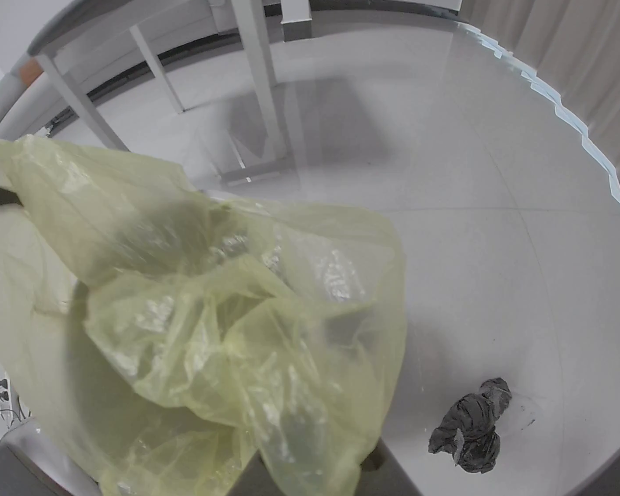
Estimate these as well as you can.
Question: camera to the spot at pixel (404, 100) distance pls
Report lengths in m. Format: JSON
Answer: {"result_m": 0.585}

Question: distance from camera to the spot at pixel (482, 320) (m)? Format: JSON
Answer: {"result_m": 0.314}

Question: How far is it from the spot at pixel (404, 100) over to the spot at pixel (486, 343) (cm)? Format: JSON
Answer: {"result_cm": 66.3}

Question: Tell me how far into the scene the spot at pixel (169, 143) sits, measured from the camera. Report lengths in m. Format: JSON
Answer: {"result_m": 0.607}

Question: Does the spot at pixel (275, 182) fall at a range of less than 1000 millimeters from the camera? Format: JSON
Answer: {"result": true}

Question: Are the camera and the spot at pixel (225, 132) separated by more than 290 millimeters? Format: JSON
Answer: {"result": true}

